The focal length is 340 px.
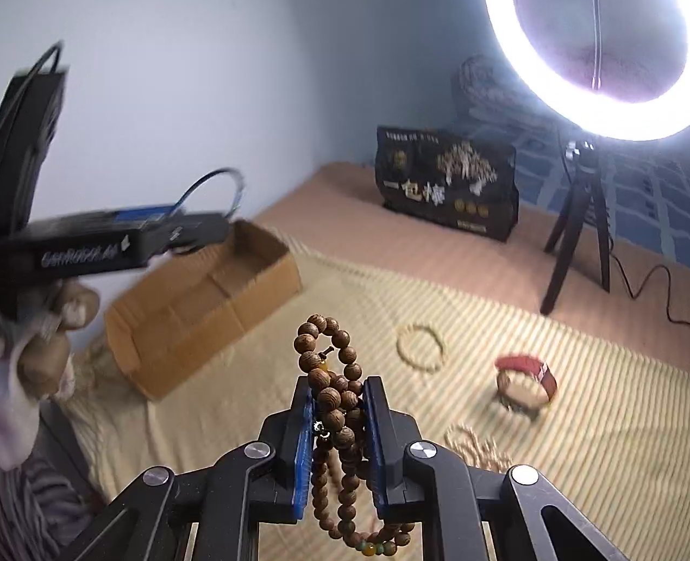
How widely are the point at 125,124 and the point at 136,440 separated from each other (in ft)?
1.524

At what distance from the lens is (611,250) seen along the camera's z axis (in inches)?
15.69

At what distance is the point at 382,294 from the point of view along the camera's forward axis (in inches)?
16.23

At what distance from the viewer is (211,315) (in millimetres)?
343

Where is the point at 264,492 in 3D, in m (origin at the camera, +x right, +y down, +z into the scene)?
(-0.018, 0.047, 0.062)

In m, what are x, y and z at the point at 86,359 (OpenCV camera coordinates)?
(-0.414, 0.120, 0.406)

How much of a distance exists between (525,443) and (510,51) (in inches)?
15.49

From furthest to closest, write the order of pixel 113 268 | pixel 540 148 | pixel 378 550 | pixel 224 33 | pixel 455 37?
pixel 455 37, pixel 540 148, pixel 224 33, pixel 113 268, pixel 378 550

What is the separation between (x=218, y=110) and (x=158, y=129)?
0.384 ft

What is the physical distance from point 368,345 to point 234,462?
0.295m

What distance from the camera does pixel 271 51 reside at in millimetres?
538

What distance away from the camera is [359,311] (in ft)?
1.305

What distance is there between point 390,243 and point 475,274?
14.1 cm

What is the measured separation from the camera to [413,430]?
0.087 metres

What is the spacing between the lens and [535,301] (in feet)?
1.193

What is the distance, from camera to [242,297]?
1.199 feet

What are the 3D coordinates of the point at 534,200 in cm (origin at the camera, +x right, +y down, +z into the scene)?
(36.5, -15.8, 56.0)

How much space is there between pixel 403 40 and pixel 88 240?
0.974 metres

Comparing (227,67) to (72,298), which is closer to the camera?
(72,298)

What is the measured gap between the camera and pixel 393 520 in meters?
0.061

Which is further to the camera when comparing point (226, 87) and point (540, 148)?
point (540, 148)

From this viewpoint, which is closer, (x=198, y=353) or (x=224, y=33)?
(x=198, y=353)

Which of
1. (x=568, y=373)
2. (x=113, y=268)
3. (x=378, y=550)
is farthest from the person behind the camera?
(x=568, y=373)
